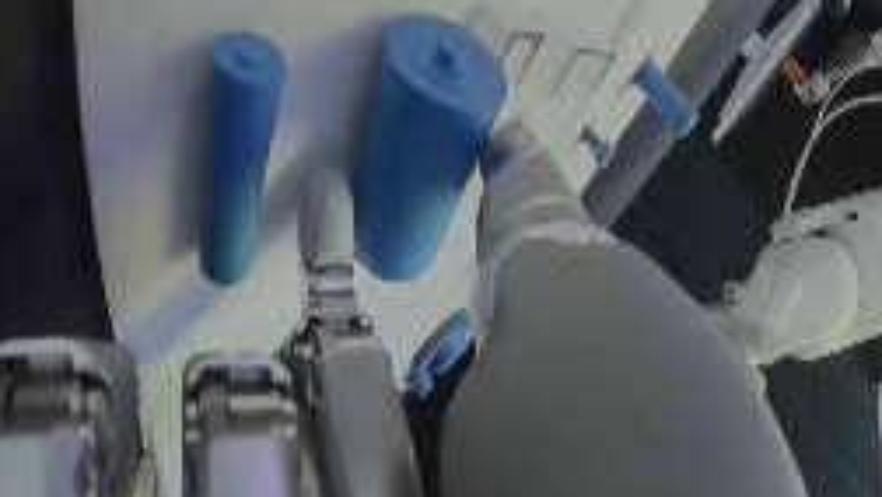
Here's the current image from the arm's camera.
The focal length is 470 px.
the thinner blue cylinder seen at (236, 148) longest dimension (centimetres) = 4.9
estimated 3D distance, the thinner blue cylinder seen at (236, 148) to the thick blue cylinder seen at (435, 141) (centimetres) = 5.0
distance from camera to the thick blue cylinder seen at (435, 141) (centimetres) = 11.5
